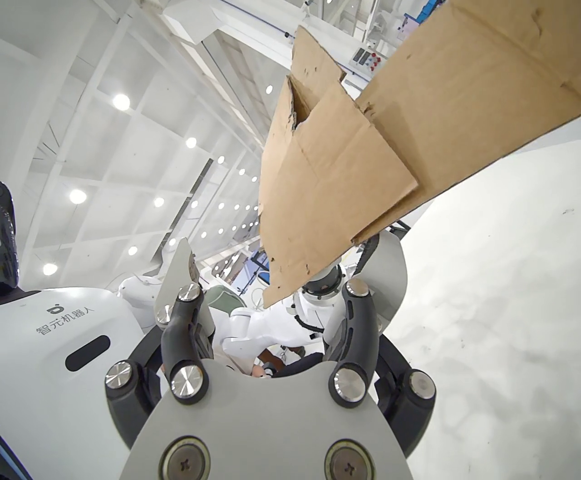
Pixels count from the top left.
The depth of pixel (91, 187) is 351.9 cm.
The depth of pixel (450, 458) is 19.8 cm.
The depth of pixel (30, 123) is 215.8 cm.
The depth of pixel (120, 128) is 333.3 cm.
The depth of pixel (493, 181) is 40.8 cm.
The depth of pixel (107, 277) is 491.6 cm.
